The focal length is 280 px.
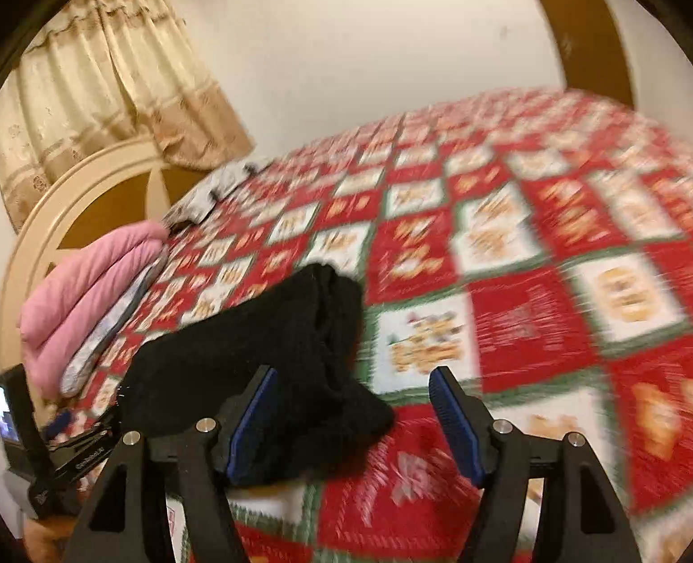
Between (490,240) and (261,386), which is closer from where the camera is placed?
(261,386)

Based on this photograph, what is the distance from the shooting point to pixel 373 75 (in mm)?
1555

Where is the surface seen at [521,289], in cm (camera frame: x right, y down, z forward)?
(13.3, 0.5, 17.9)

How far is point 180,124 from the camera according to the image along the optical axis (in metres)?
1.120

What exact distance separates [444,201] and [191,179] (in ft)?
4.367

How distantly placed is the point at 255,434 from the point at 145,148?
1.420 meters

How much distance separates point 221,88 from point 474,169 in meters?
1.905

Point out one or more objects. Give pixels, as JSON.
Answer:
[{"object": "beige curtain", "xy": [80, 102]}]

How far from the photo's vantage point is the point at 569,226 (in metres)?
0.193

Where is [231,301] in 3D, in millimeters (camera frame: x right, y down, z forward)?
(-147, 24, 330)

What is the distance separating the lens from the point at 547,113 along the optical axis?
0.497m

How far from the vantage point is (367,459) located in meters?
0.132

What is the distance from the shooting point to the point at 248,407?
0.272 ft

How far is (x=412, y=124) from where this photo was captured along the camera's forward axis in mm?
757

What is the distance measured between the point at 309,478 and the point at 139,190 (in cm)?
129.4

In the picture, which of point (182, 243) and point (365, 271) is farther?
point (182, 243)

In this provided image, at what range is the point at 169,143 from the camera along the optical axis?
1021 millimetres

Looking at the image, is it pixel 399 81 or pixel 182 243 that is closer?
pixel 182 243
